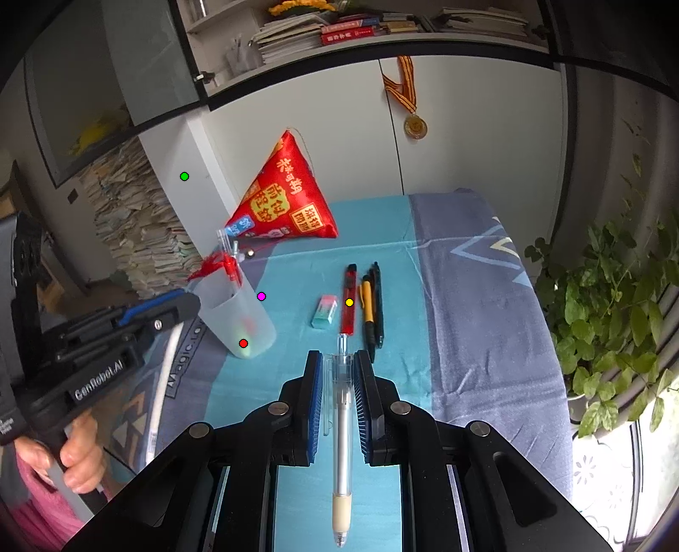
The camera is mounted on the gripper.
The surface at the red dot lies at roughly 287 mm from the camera.
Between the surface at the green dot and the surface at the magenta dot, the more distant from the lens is the surface at the green dot.
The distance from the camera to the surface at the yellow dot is 330 mm.
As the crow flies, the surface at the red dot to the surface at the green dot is 689 mm.
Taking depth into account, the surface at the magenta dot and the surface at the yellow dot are 142 mm apart.
